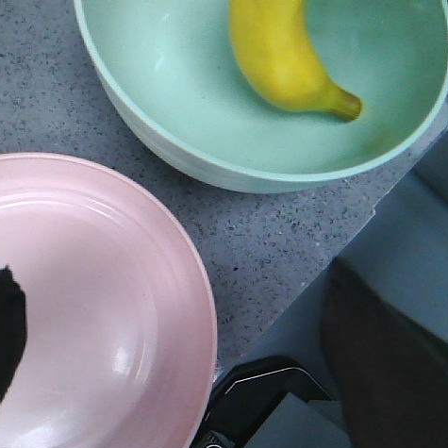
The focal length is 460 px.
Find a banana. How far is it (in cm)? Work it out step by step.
Position in the image: (277, 58)
Edge pixels: (249, 83), (313, 47)
Size in the image = √((313 - 249)² + (83 - 47)²) = 73 px
Actual size ≈ 4.2 cm
Distance from the camera = focal length × actual size / size in the image = 460 × 4.2 / 73 = 26.5 cm
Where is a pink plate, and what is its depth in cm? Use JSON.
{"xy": [114, 374], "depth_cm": 25.5}
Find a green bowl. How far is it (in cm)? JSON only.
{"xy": [171, 77], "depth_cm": 30.1}
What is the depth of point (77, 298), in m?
0.265
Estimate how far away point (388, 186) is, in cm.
32.2
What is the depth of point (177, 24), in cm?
31.5
